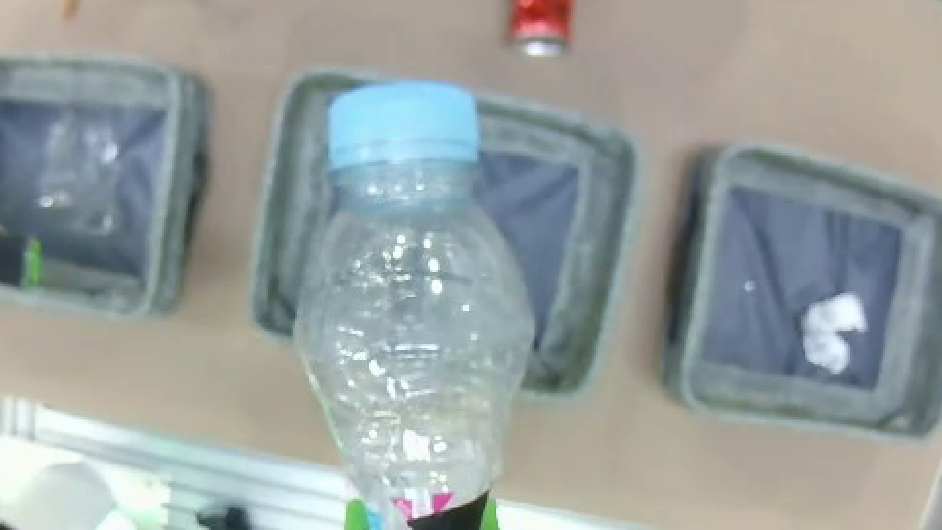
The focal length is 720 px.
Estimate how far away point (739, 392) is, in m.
0.60
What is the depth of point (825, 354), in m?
0.57
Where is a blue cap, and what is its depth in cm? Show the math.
Pixel: (395, 122)
Edge pixels: (329, 128), (477, 119)
Span in pixels = √((477 − 329)² + (128 − 119)²) = 148 px
Real span ≈ 3.0 cm
Depth = focal length × real span ÷ span in pixels = 720 × 3.0 ÷ 148 = 14.6 cm
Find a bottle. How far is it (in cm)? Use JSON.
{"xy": [413, 331], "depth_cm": 12.9}
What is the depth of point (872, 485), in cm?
61.0
